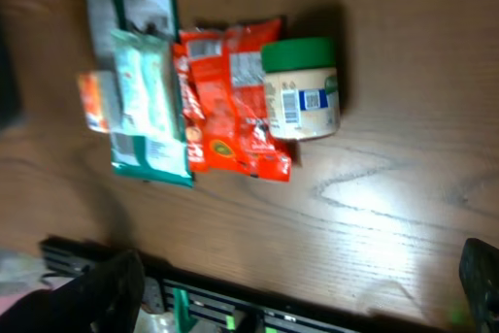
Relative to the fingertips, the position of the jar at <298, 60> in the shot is higher.
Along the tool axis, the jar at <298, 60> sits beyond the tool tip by 0.191 meters.
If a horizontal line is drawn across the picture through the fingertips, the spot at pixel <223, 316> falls below it.
